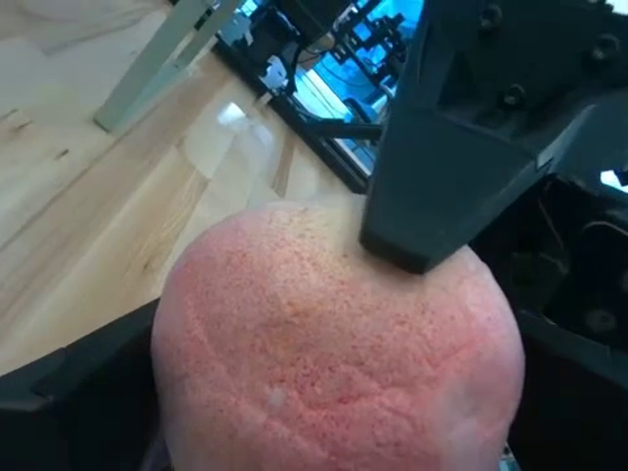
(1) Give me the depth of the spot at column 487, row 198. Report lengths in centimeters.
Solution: 7.5 cm
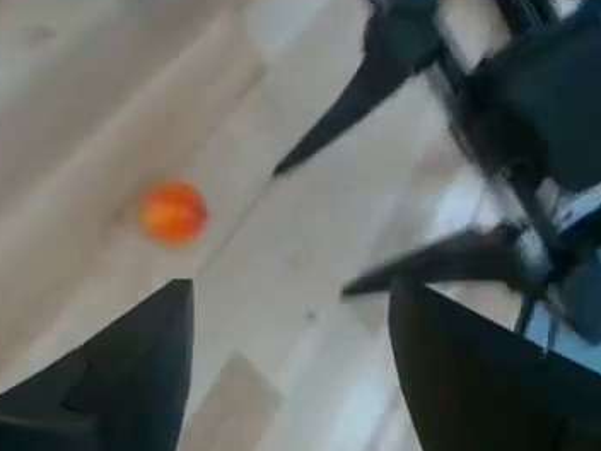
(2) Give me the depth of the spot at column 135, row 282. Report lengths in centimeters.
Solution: 26.4 cm
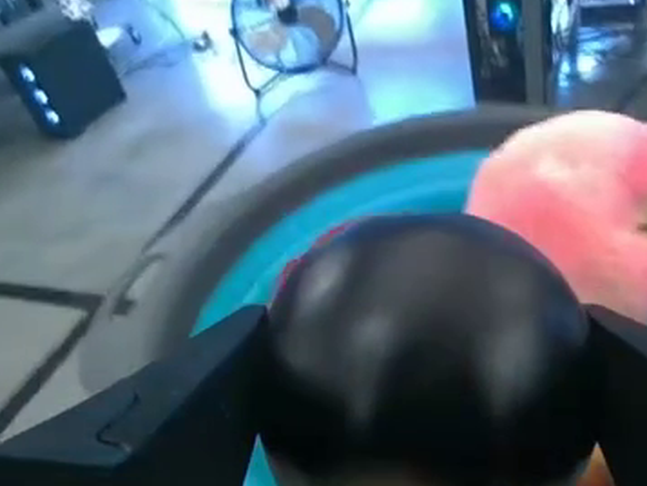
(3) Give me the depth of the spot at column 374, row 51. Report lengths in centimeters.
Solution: 307.6 cm
